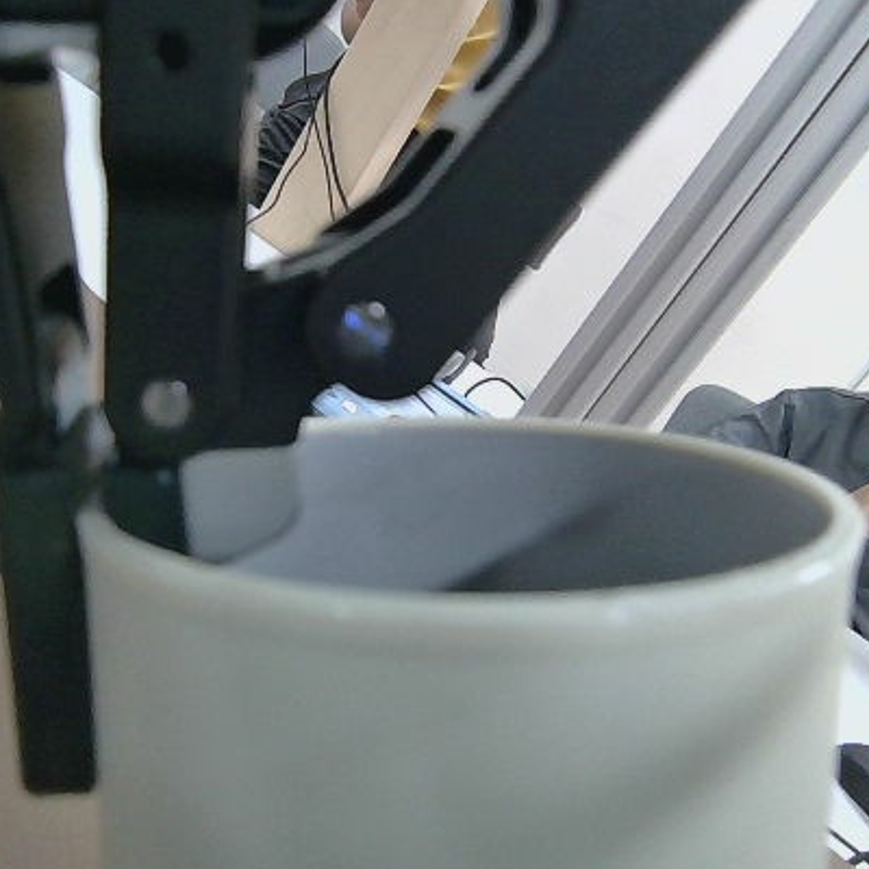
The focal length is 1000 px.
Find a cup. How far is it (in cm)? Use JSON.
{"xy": [529, 659], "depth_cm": 8.3}
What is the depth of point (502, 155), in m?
0.092
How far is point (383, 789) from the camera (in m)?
0.086
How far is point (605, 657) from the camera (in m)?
0.084
